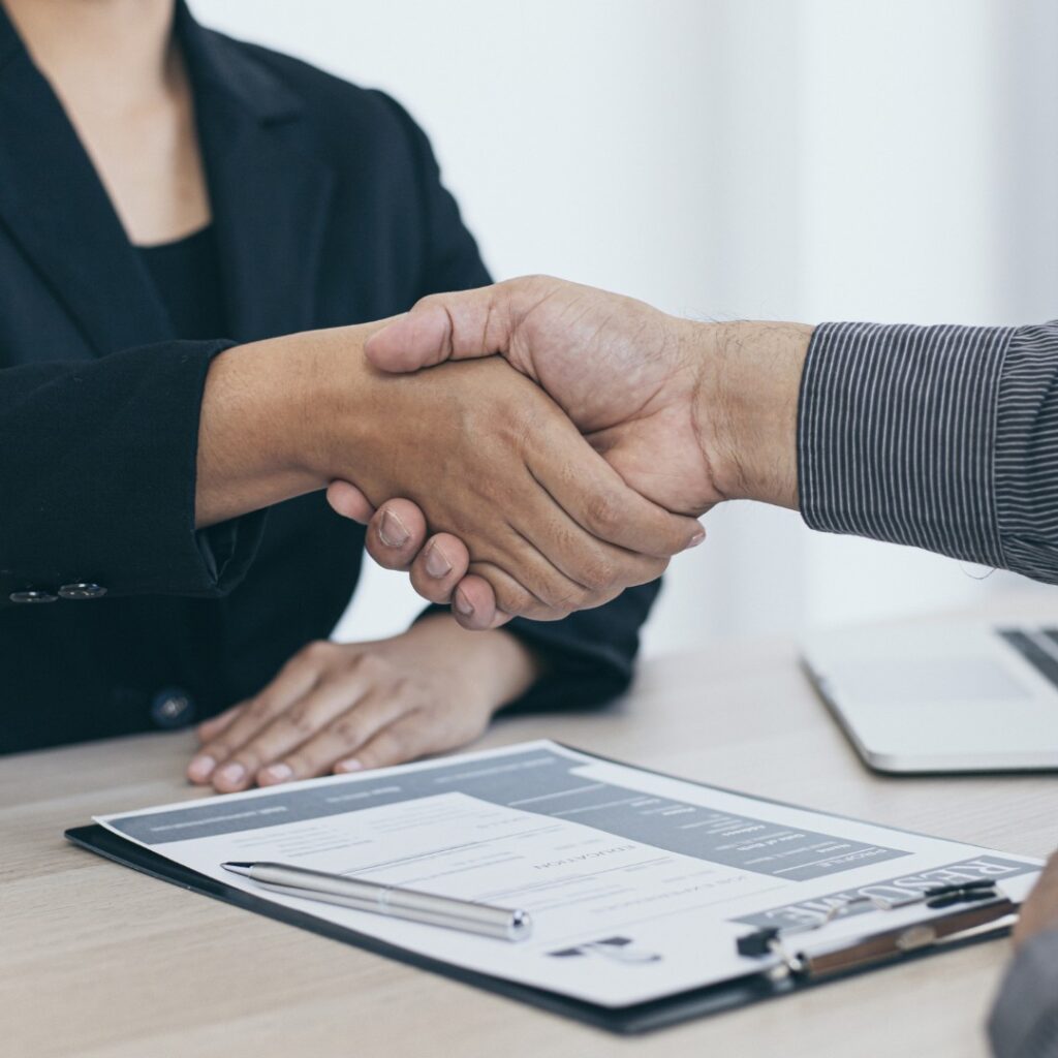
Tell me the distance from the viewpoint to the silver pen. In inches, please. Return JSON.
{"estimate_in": 30.5}
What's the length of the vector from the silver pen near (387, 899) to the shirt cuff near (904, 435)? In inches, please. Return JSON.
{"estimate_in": 14.1}
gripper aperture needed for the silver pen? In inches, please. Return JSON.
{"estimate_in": 0.4}
